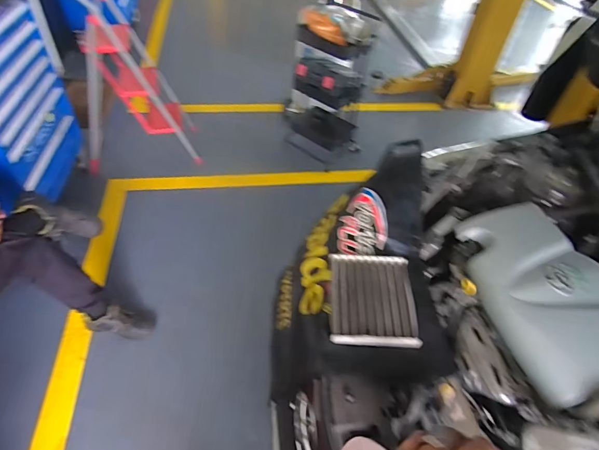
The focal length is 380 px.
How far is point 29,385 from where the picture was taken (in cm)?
142.5

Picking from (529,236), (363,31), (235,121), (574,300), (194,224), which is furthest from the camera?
(235,121)

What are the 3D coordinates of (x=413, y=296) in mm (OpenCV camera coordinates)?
(271, 169, 902)

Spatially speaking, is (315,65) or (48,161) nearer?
(48,161)

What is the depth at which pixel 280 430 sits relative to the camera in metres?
0.869

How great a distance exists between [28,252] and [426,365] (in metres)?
1.281

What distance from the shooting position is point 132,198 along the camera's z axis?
2.099 metres

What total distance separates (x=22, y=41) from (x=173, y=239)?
1097mm

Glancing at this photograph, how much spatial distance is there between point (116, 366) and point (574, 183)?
188.4cm

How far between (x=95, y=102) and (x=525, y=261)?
6.763 ft

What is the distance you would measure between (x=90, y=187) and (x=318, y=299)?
1.985m

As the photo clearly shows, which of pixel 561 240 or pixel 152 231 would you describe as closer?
pixel 561 240

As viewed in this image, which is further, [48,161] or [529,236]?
[48,161]

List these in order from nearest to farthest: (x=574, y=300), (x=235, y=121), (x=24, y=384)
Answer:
(x=574, y=300) → (x=24, y=384) → (x=235, y=121)

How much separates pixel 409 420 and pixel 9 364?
141.8 centimetres

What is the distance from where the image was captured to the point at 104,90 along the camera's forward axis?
237.8cm

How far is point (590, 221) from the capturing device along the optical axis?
3.894 ft

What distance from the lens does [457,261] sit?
1.018 metres

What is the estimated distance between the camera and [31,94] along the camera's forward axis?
5.423ft

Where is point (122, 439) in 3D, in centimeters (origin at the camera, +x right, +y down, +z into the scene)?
(-74.7, 90.2, 160.4)

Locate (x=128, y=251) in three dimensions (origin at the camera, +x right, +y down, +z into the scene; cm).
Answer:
(-90.1, 13.9, 201.3)

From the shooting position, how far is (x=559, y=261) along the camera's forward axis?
86.5cm

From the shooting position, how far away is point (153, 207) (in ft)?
6.981
